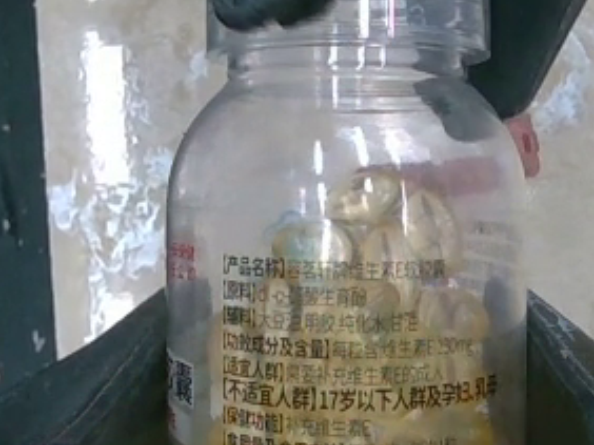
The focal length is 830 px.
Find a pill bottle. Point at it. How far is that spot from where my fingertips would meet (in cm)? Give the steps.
Where the fingertips would meet: pixel (350, 298), depth ≈ 14.9 cm
Pill bottle: pixel (348, 300), depth ≈ 9.7 cm
Ahead = object depth − fingertip depth = 9.7 − 14.9 = -5.2 cm
Right of the fingertips ≈ 0.0 cm
Down from the fingertips ≈ -0.6 cm
Straight-line distance = √(ahead² + right² + down²) = √((-5.2)² + 0.0² + (-0.6)²) = 5.2 cm
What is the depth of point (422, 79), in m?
0.107
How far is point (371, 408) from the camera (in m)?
0.097
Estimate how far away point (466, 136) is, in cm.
10.7
